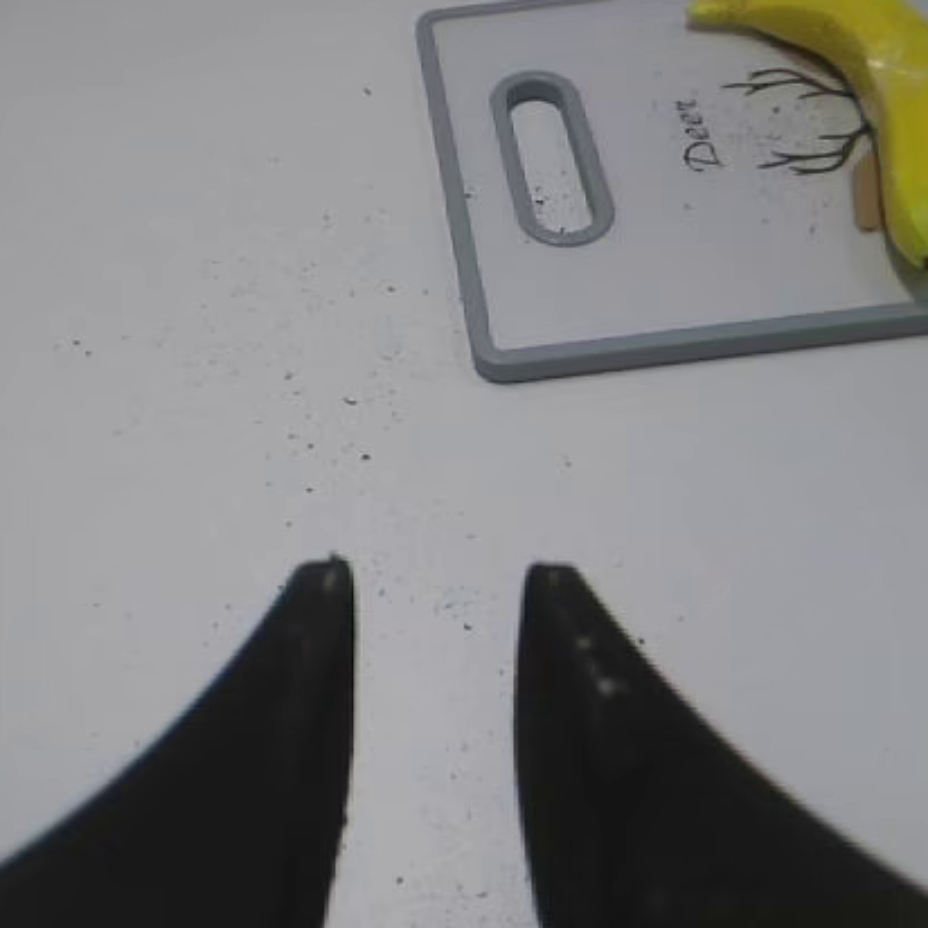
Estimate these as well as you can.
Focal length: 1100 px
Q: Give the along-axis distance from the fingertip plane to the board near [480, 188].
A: Looks like 36.3 centimetres.
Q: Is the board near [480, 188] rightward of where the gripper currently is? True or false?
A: True
